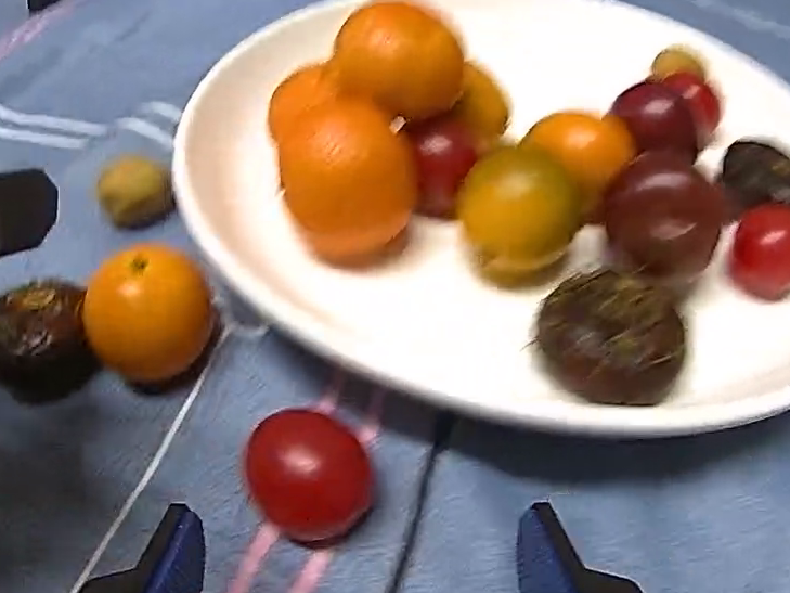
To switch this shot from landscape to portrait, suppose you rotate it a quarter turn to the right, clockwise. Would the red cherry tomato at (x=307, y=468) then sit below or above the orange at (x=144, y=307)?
below
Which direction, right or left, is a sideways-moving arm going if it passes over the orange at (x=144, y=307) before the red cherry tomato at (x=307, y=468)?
right
